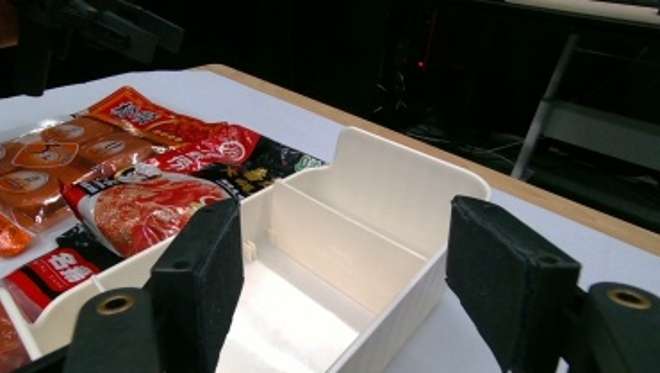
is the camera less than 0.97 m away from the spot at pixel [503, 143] No.
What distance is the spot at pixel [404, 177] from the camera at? 0.28 m or so.
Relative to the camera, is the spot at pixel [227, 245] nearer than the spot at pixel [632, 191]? Yes.
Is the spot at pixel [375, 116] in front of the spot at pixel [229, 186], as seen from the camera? No.
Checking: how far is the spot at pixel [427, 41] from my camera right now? Estimated at 2.05 m.
